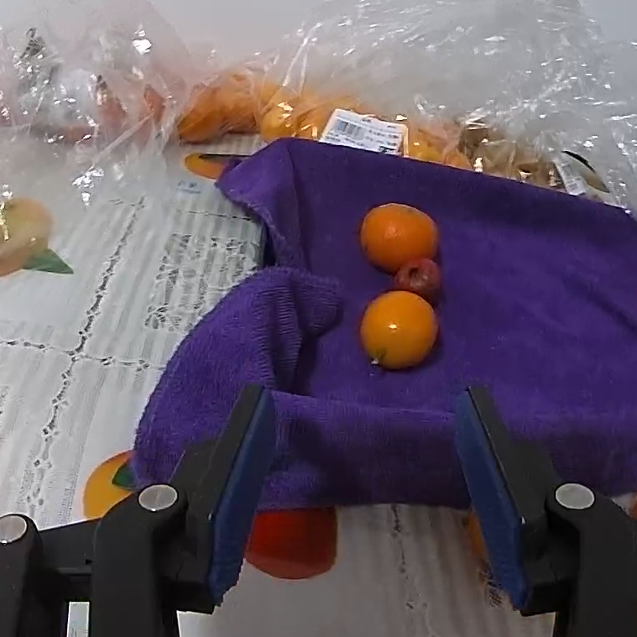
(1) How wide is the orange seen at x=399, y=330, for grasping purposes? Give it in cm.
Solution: I'd say 3.2 centimeters.
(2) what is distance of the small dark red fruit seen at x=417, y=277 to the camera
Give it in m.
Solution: Around 0.251 meters.
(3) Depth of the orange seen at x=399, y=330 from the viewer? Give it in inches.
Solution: Close to 8.1 inches.
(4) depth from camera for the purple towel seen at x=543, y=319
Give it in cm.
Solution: Roughly 27.6 centimeters from the viewpoint.
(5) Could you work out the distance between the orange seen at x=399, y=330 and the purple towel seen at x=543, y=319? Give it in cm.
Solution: Around 11.2 centimeters, point to point.
